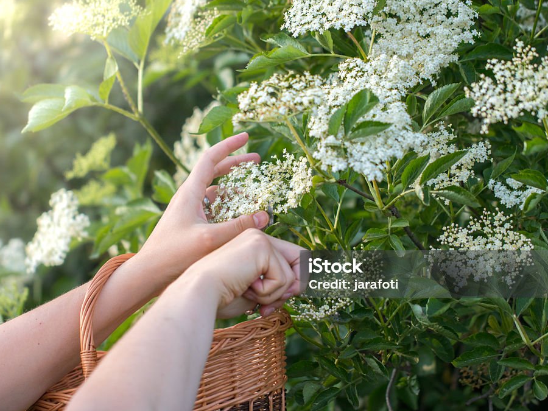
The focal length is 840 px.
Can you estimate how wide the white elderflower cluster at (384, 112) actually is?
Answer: Maybe 0.117 m.
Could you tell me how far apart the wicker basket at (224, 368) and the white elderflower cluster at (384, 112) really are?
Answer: My estimate is 0.325 m.
